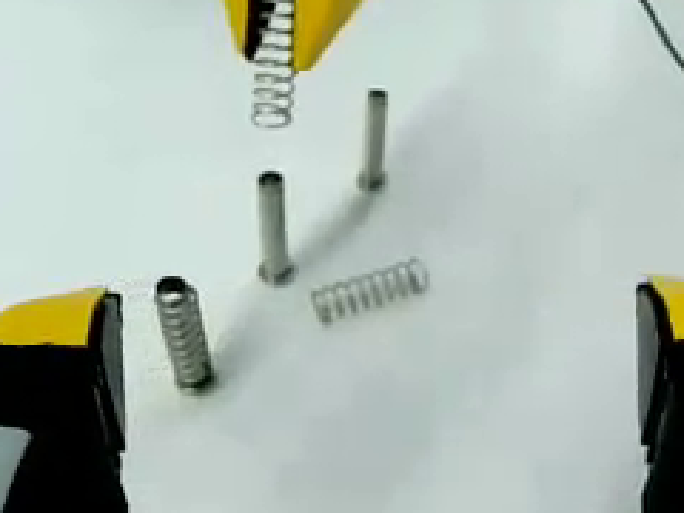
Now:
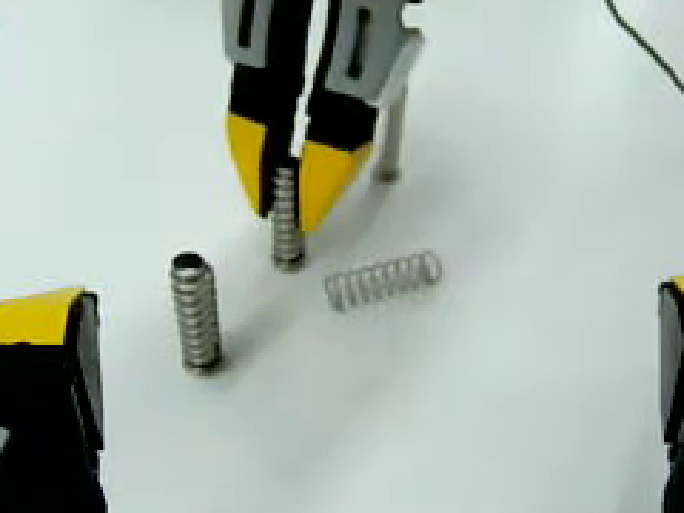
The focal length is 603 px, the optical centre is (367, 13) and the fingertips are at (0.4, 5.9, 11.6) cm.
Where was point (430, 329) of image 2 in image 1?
[418, 337]
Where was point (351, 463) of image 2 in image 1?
[344, 474]
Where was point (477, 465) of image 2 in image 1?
[465, 473]
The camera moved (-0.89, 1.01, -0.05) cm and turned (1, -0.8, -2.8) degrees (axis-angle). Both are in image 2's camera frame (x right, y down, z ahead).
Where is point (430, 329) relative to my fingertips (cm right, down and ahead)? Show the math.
Match in image 1: (418, 337)
Lens distortion: too large to triangulate
Estimated depth: about 23.5 cm
Right of the camera: about 2.7 cm
Down from the camera: about 13.7 cm
Offset = (right, down, depth) - fingertips = (2.7, 13.7, 23.5) - (0.4, 5.9, 11.6) = (2.3, 7.8, 11.9) cm
If I closed now, would that point be between the fingertips? no
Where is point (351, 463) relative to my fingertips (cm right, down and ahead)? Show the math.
Match in image 1: (344, 474)
Lens distortion: too large to triangulate
Estimated depth: about 17.0 cm
Right of the camera: about -0.6 cm
Down from the camera: about 15.9 cm
Offset = (right, down, depth) - fingertips = (-0.6, 15.9, 17.0) - (0.4, 5.9, 11.6) = (-1.0, 10.0, 5.4) cm
If I closed now, would that point be between the fingertips? no
